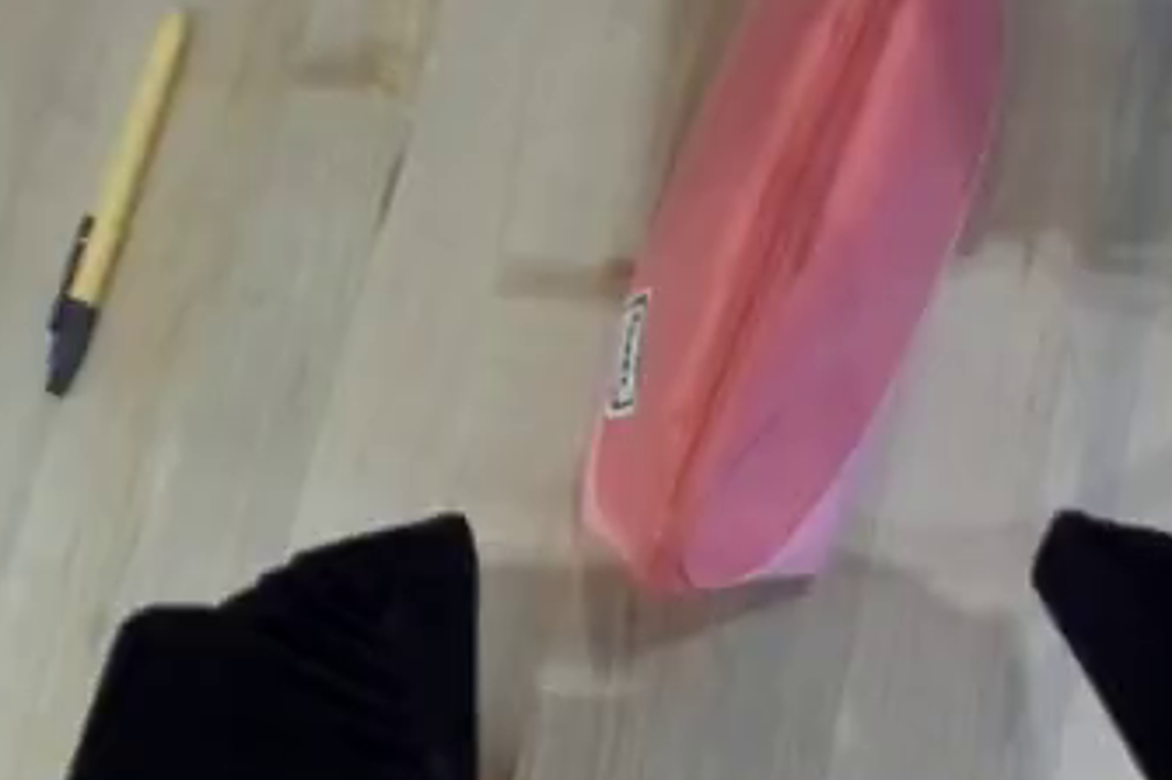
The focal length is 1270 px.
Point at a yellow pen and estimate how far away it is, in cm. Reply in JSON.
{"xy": [103, 232], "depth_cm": 44.4}
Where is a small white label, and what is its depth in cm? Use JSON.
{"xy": [638, 302], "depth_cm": 37.5}
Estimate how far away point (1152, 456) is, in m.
0.393
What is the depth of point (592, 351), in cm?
42.1
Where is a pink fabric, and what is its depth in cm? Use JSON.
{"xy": [809, 222], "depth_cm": 33.3}
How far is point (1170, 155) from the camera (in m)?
0.410
